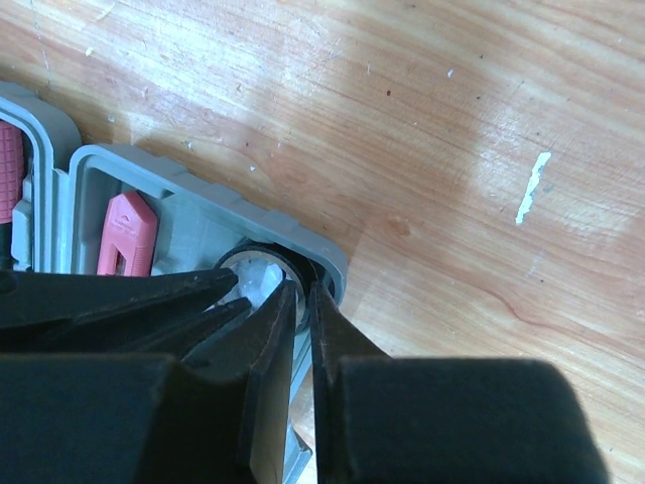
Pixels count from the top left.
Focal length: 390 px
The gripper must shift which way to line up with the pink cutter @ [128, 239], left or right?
left

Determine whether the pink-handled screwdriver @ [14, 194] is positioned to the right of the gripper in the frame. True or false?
false

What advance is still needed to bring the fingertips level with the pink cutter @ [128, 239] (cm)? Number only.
3.1

